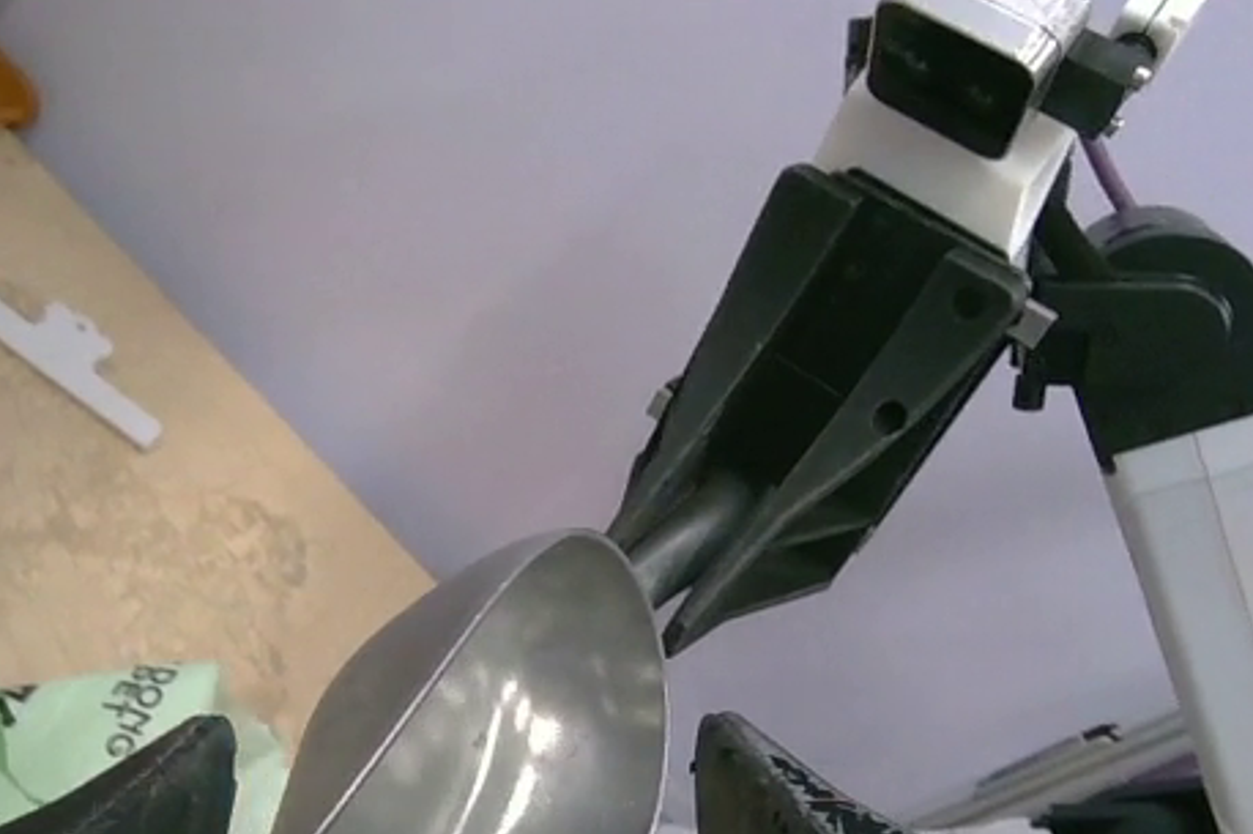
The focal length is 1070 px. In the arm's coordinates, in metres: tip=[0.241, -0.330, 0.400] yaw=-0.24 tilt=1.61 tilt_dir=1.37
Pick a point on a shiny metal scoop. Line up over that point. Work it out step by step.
Shiny metal scoop: at (469, 810)
Where the gripper would land: (371, 802)
Error right in the image ≈ 0.030 m
Error up in the image ≈ 0.018 m
Image right, in the arm's axes = (cos(yaw), sin(yaw)) = (cos(-0.24), sin(-0.24)) = (0.971, -0.238)
Image up, in the arm's axes = (-sin(yaw), cos(yaw)) = (0.238, 0.971)
Move = error right × image right + error up × image up = 0.030 × (0.971, -0.238) + 0.018 × (0.238, 0.971) = (0.033, 0.010) m
Goal = tip + move = (0.241, -0.330) + (0.033, 0.010) = (0.274, -0.320) m
Length of the move = √(0.033² + 0.010²) = 0.034 m
Lined up before the move (within 0.02 m)? 0.034 ≥ 0.02, so no
